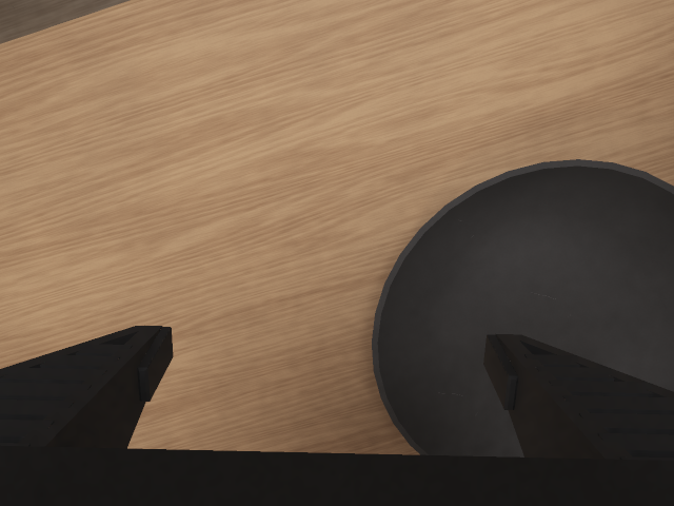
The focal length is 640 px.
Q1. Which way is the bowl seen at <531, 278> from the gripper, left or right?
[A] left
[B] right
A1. B

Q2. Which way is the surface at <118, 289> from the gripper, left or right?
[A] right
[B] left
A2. B

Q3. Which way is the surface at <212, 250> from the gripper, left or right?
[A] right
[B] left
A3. B

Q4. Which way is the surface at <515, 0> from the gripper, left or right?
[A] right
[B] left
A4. A

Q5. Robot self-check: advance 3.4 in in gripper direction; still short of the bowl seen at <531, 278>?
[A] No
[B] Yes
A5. B

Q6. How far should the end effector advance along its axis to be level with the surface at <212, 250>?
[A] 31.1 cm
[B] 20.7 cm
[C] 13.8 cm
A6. B

